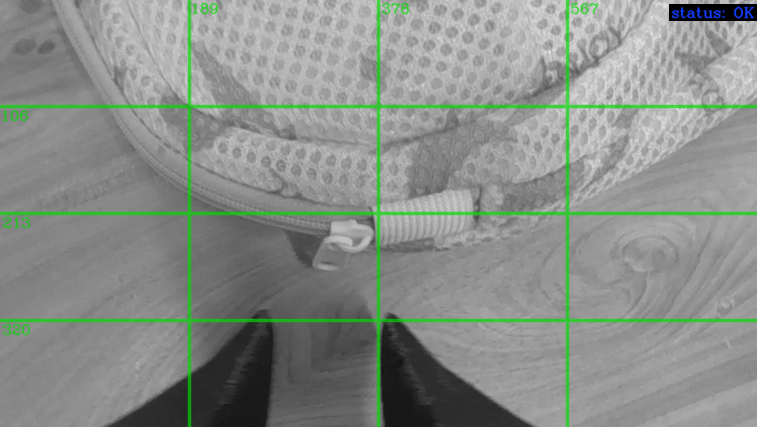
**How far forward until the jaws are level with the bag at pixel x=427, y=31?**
Around 3.5 centimetres.

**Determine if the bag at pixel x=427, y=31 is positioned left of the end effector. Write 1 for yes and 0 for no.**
0

